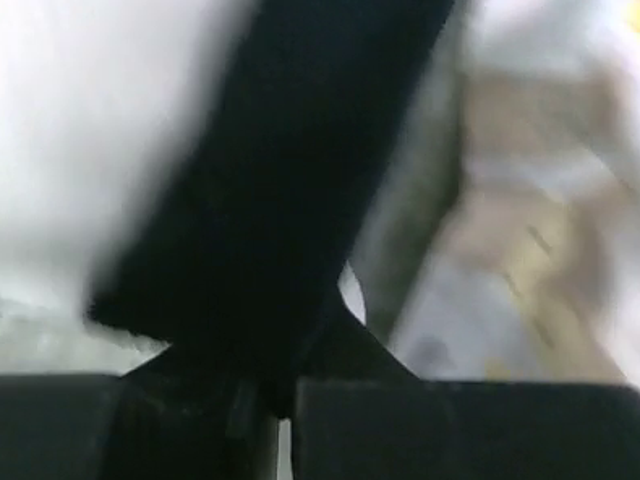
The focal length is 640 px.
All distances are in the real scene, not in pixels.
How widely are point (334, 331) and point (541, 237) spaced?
9.3 cm

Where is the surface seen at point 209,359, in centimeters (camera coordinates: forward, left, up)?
(8.4, 1.4, -1.5)

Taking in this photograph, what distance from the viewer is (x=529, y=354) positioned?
0.557 ft

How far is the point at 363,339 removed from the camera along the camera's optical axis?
9.2 centimetres

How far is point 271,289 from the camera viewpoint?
11.4cm

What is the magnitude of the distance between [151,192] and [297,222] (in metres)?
0.038

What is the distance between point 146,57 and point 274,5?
31mm

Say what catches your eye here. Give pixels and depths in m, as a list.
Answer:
- pillowcase (595, 172): 0.159 m

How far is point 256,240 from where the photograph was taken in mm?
138

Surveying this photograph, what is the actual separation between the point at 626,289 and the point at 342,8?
0.314 ft

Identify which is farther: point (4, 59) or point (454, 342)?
point (454, 342)

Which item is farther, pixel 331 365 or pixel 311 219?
pixel 311 219

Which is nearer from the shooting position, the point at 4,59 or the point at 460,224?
the point at 4,59

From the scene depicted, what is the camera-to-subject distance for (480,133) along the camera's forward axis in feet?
0.564

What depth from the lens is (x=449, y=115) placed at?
0.175 meters

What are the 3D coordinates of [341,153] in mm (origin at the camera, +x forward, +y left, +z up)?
(141, -5, 19)

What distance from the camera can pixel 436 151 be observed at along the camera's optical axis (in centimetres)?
17.9

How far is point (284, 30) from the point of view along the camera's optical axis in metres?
0.137
